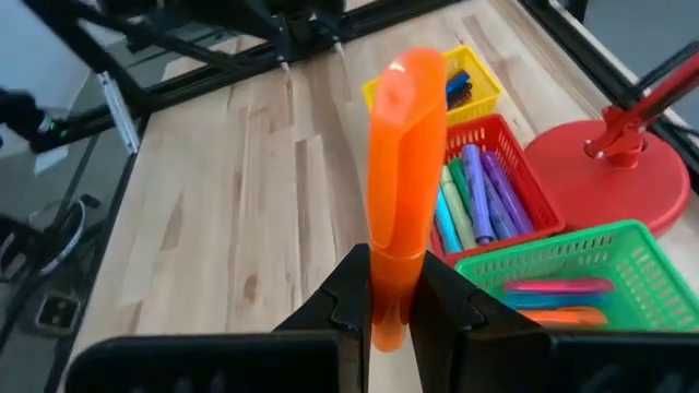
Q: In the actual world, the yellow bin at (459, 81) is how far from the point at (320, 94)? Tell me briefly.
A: Best guess: 9.2 inches.
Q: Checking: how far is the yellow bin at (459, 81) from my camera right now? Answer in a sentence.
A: That's 18.7 inches.
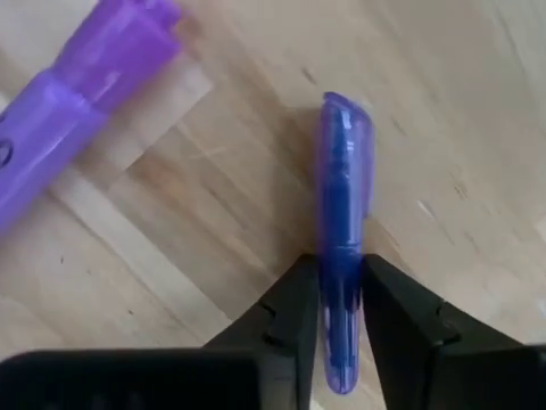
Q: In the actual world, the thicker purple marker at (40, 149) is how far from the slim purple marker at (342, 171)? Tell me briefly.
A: Best guess: 2.3 inches.
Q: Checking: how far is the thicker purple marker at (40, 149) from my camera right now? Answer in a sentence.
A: That's 2.9 inches.
